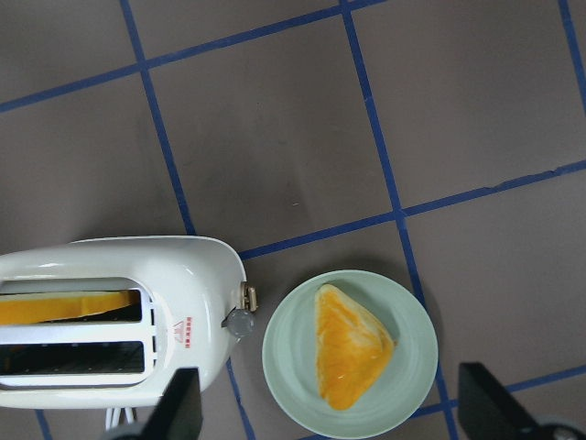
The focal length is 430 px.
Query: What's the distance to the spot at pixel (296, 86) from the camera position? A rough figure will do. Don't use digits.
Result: Forty-eight centimetres.
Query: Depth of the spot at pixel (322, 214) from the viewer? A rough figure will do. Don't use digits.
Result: Forty-nine centimetres.
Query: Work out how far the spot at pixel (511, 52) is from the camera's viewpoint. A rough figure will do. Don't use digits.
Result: Forty-seven centimetres.
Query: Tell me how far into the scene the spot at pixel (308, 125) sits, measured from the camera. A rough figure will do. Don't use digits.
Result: Forty-eight centimetres.
